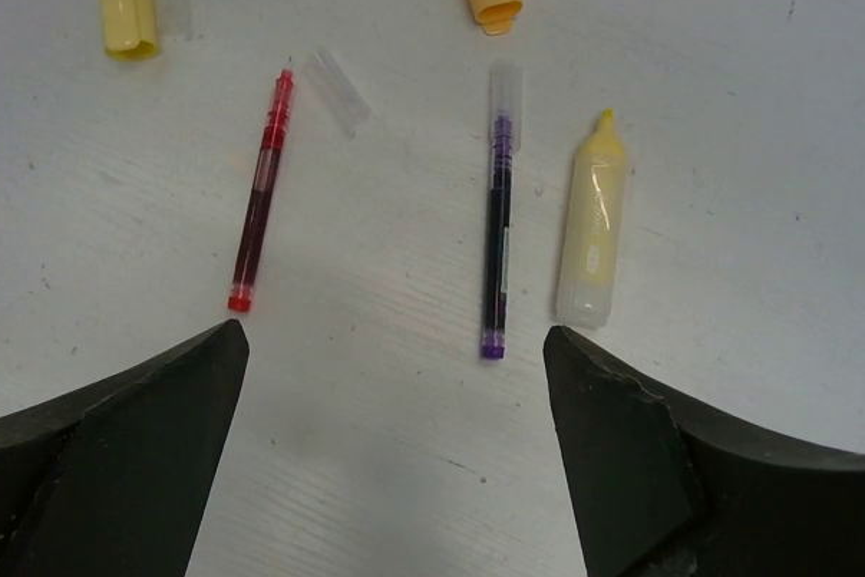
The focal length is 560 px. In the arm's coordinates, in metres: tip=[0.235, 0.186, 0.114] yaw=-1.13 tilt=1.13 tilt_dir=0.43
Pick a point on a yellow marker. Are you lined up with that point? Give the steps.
Yellow marker: pixel (600, 161)
Where the gripper would land if lowered straight down: (398, 369)
Gap right in the picture ≈ 0.090 m
Gap up in the picture ≈ 0.094 m
Picture right, in the arm's axes = (cos(yaw), sin(yaw)) = (cos(-1.13), sin(-1.13)) = (0.427, -0.904)
Picture up, in the arm's axes = (-sin(yaw), cos(yaw)) = (0.904, 0.427)
Move = gap right * picture right + gap up * picture up = 0.090 * (0.427, -0.904) + 0.094 * (0.904, 0.427) = (0.123, -0.041) m
New position = tip + move = (0.235, 0.186) + (0.123, -0.041) = (0.358, 0.145) m
Distance to move = sqrt(0.123^2 + (-0.041)^2) = 0.130 m
Lined up (within 0.02 m)? 0.130 >= 0.02, so no
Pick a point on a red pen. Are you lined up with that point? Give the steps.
Red pen: pixel (279, 116)
Where the gripper would land if lowered straight down: (398, 369)
Gap right in the picture ≈ -0.057 m
Gap up in the picture ≈ 0.113 m
Picture right, in the arm's axes = (cos(yaw), sin(yaw)) = (cos(-1.13), sin(-1.13)) = (0.427, -0.904)
Picture up, in the arm's axes = (-sin(yaw), cos(yaw)) = (0.904, 0.427)
Move = gap right * picture right + gap up * picture up = -0.057 * (0.427, -0.904) + 0.113 * (0.904, 0.427) = (0.078, 0.100) m
New position = tip + move = (0.235, 0.186) + (0.078, 0.100) = (0.313, 0.286) m
Distance to move = sqrt(0.078^2 + 0.100^2) = 0.127 m
Lined up (within 0.02 m)? 0.127 >= 0.02, so no
